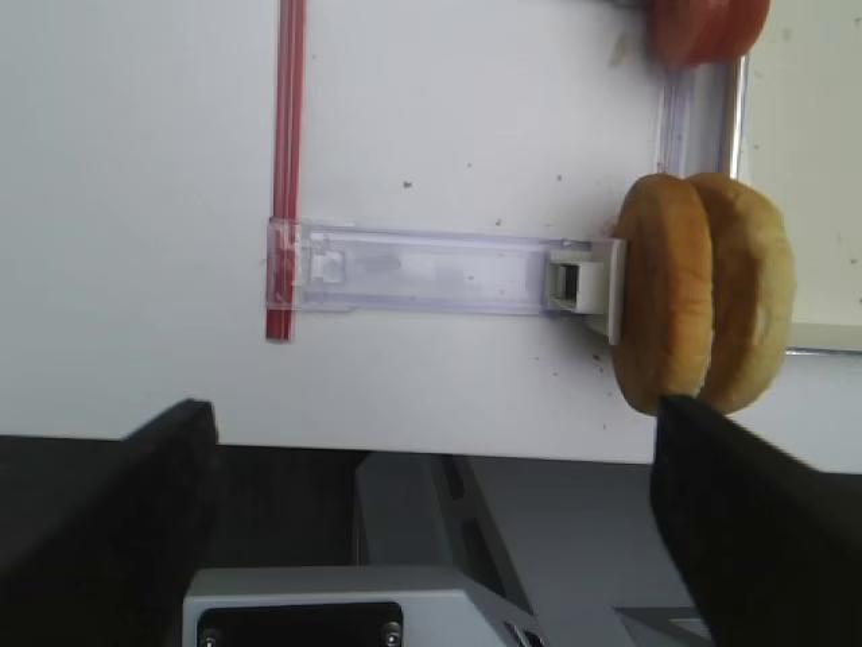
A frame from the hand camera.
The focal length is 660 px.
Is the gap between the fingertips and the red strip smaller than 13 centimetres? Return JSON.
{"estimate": false}
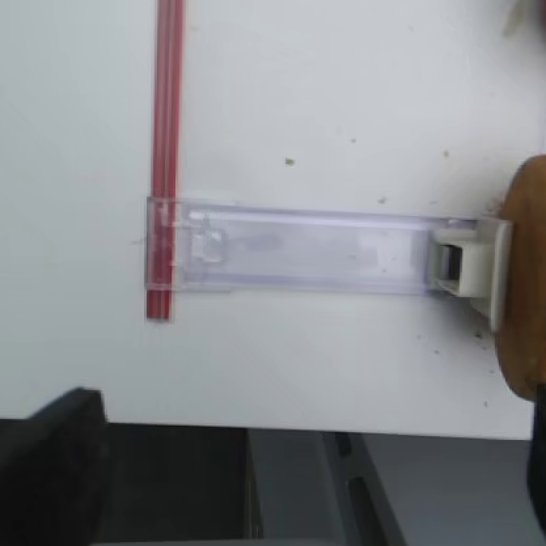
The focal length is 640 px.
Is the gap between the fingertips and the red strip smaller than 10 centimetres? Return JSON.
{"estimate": false}
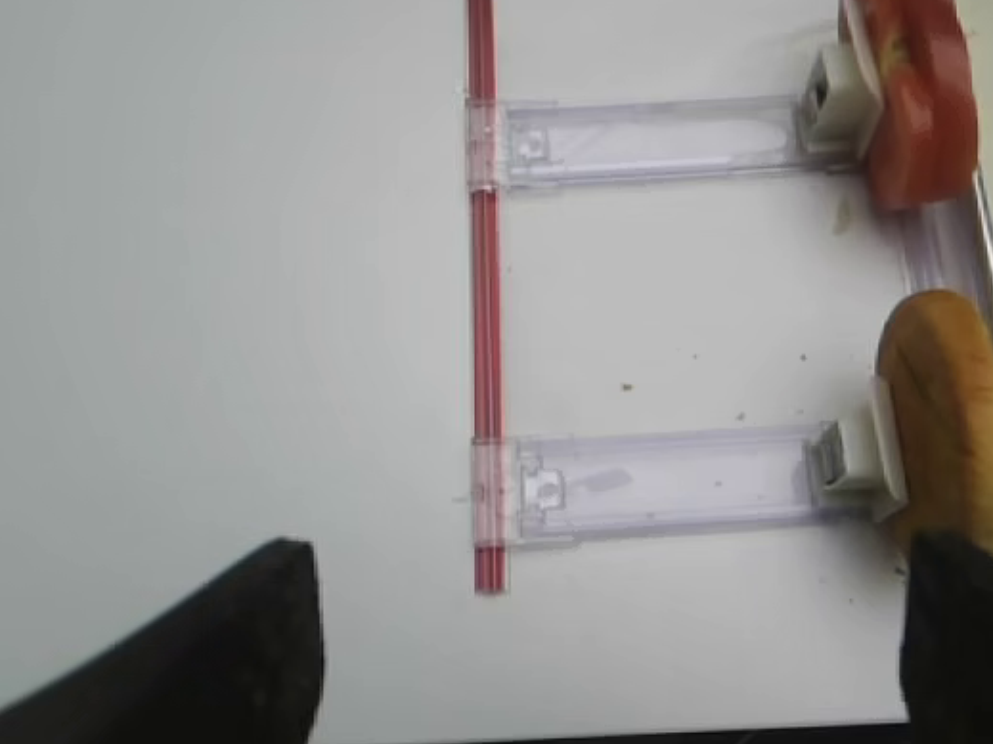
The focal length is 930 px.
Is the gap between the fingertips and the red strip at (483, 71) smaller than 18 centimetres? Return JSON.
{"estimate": false}
